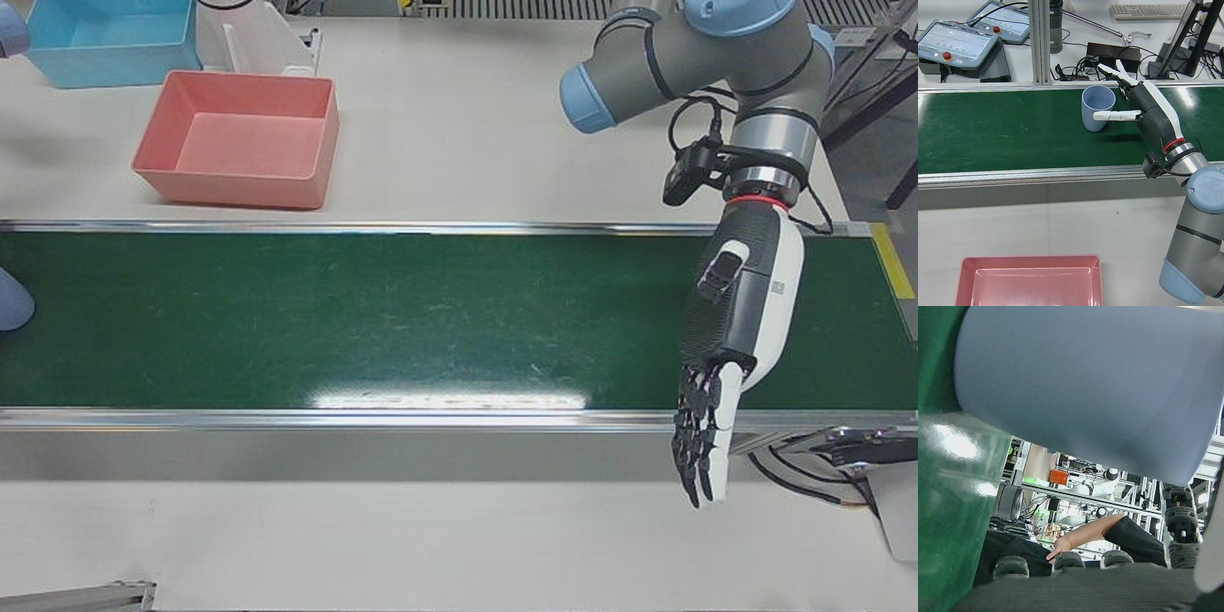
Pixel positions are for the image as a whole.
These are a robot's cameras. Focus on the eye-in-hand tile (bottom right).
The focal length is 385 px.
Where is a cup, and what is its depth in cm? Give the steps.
Position in the image: (1091, 383)
Edges: (955, 363), (1223, 402)
Apparent span = √((1223 − 955)² + (402 − 363)²) = 271 px
Physical span ≈ 10.5 cm
Depth = focal length × physical span ÷ apparent span = 385 × 10.5 ÷ 271 = 14.9 cm
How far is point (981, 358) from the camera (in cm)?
15.0
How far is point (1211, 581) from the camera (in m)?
0.094
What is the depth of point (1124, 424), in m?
0.144
